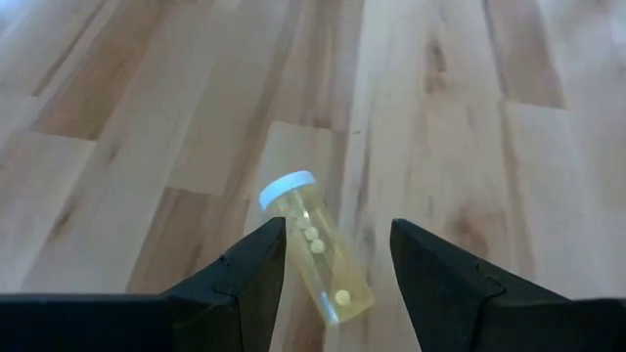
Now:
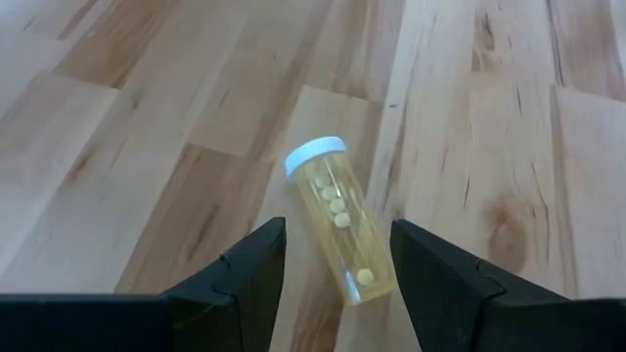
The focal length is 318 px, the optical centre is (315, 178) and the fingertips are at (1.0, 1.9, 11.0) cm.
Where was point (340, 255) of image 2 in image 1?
[319, 279]
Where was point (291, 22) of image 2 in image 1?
[257, 61]
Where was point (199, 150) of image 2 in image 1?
[177, 192]
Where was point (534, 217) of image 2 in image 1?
[494, 224]
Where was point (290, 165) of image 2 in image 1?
[265, 201]
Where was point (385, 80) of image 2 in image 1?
[348, 109]
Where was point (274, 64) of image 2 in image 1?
[243, 102]
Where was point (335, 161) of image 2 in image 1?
[307, 194]
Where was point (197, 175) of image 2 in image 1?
[177, 218]
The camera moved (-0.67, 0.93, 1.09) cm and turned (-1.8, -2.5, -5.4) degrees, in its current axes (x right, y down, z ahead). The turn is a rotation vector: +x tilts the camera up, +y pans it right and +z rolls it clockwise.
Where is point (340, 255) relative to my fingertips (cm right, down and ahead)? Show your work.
In image 1: (319, 279)
Lens distortion: small
Corrected for the turn = (319, 279) rotated by (1.8, 2.5, 5.4) degrees = (324, 269)
Parallax in x = 324 - 340 = -16 px
Pixels from centre = 324 - 315 = 9 px
Depth = (focal length × move right - pixels from centre × move ahead) / parallax = (318 × (-0.67) - 9 × 1.09) / (-16) = (-213.06 - 9.81) / (-16) = -222.87 / (-16) = 13.9 cm
Right of the camera = (x - centre x) × depth / focal length = (340 - 315) × 13.9 / 318 = 1.1 cm
Down from the camera = (y - centre y) × depth / focal length = (255 - 178) × 13.9 / 318 = 3.4 cm
From the fingertips = (right, down, depth) - fingertips = (1.1, 3.4, 13.9) - (1.0, 1.9, 11.0) = (0.1, 1.5, 2.9) cm
Between the fingers? no
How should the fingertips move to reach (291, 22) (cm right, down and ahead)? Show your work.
In image 1: (257, 61)
Lens distortion: small
Corrected for the turn = (257, 61) rotated by (1.8, 2.5, 5.4) degrees = (282, 46)
Parallax in y = 46 - 22 = 24 px
Pixels from centre = 46 - 178 = -132 px
Depth = (focal length × move down - pixels from centre × move ahead) / parallax = (318 × 0.93 - (-132) × 1.09) / 24 = (295.74 - (-143.88)) / 24 = 439.62 / 24 = 18.3 cm
Right of the camera = (x - centre x) × depth / focal length = (291 - 315) × 18.3 / 318 = -1.4 cm
Down from the camera = (y - centre y) × depth / focal length = (22 - 178) × 18.3 / 318 = -9.0 cm
From the fingertips = (right, down, depth) - fingertips = (-1.4, -9.0, 18.3) - (1.0, 1.9, 11.0) = (-2.4, -10.9, 7.3) cm
Between the fingers? no
